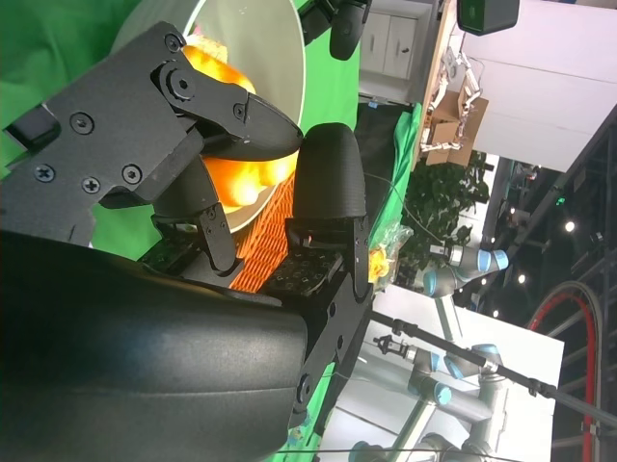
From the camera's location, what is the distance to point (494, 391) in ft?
5.461

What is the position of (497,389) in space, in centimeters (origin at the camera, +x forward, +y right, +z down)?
(166.7, 83.0, 71.7)

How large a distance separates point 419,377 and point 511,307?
4670 mm

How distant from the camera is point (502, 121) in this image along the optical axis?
8.280 ft

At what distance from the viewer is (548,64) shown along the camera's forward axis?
2.103 metres

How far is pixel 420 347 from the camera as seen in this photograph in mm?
1621

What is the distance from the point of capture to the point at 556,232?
4.983m

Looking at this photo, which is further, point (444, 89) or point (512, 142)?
point (512, 142)

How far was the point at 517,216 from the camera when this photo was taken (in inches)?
218.22

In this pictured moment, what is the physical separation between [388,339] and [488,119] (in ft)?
5.870

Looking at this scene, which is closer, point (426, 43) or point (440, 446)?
point (440, 446)

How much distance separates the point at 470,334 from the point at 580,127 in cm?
152.6

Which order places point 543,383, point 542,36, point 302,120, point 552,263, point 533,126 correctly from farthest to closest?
point 552,263 > point 533,126 > point 542,36 > point 543,383 > point 302,120

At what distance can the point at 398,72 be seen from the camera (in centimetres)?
221.3

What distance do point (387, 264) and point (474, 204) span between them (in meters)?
4.099

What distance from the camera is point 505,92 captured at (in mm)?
2337

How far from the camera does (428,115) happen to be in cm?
221.5

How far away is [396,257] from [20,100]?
3.656 feet

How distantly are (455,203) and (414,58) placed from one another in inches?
109.22

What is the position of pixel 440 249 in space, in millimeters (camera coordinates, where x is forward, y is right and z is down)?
(1363, 462, 72)

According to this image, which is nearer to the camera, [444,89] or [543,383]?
[543,383]

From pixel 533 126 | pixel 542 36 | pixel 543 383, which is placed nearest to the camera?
pixel 543 383

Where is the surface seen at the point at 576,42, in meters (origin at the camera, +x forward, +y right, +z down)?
(1.963, 1.392, -0.993)
